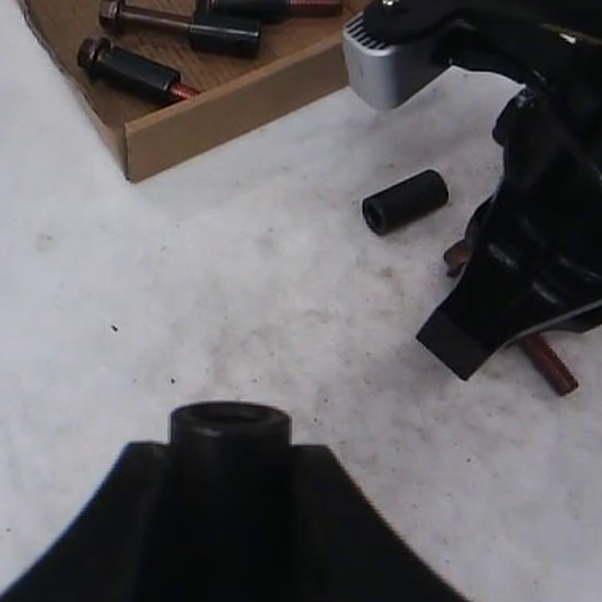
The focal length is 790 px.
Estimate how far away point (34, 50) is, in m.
0.393
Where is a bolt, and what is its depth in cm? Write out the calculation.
Position in the image: (219, 34)
Opposite edges: (99, 10), (258, 42)
Size in pixels = √((258 - 99)² + (42 - 10)²) = 162 px
Real size ≈ 8.0 cm
Distance = focal length × real size / size in pixels = 790 × 8.0 / 162 = 39.0 cm
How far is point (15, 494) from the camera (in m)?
0.296
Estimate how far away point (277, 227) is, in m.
0.350
